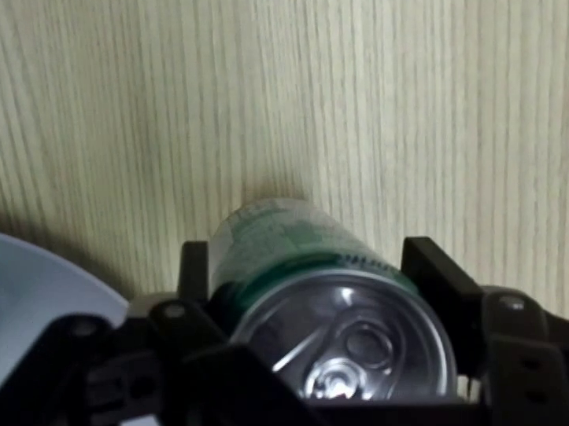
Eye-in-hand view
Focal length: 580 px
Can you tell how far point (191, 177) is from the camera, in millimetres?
244 millimetres
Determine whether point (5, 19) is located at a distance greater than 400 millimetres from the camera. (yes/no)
no
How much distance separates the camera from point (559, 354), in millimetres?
106 millimetres
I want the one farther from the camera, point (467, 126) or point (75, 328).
point (467, 126)
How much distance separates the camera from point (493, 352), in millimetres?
105 millimetres
